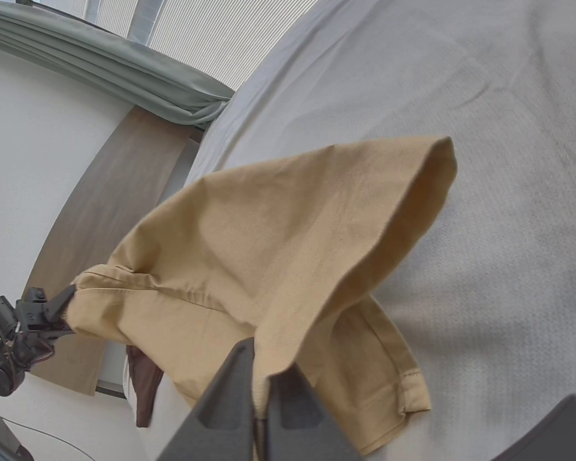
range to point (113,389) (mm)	613
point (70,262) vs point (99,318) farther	point (70,262)
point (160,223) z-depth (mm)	207
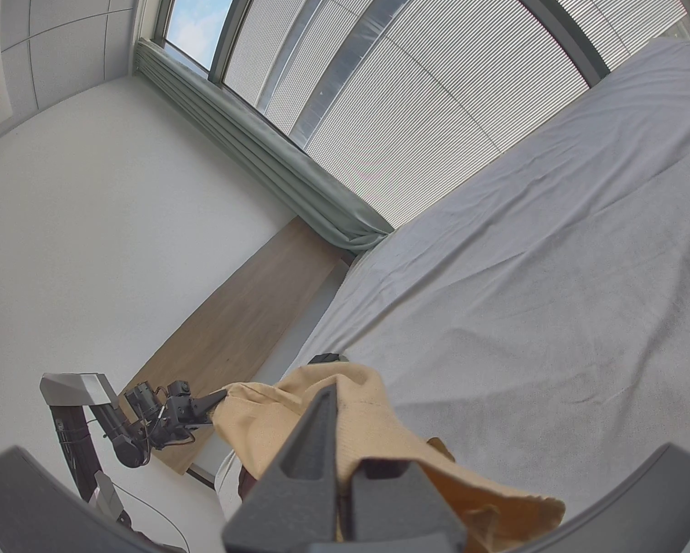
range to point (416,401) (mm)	376
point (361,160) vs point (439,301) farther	point (361,160)
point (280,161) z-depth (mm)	1268
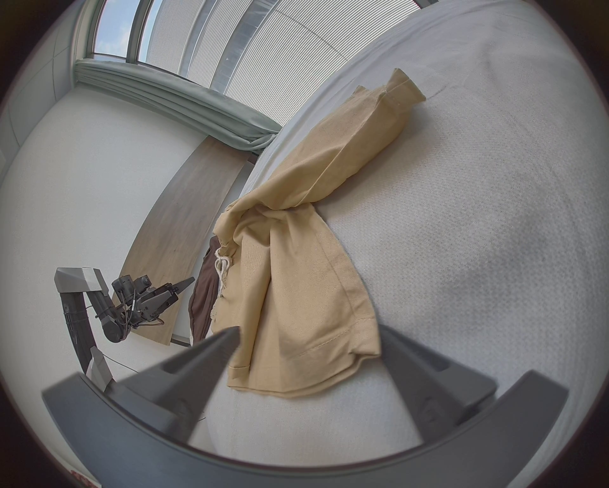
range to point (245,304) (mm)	160
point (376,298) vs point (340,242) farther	point (340,242)
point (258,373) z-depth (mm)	128
